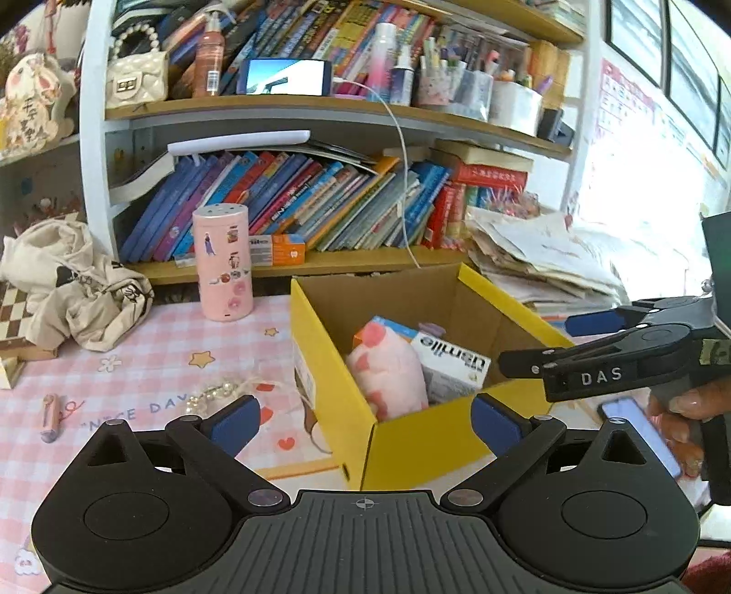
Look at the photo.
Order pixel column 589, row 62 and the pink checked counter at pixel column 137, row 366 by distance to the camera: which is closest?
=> the pink checked counter at pixel column 137, row 366
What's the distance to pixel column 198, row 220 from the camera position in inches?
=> 16.2 inches
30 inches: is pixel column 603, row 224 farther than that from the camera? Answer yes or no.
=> yes
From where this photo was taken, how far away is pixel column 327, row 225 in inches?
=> 24.5 inches
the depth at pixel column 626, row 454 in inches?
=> 2.7 inches
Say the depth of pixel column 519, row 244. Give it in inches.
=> 22.1 inches
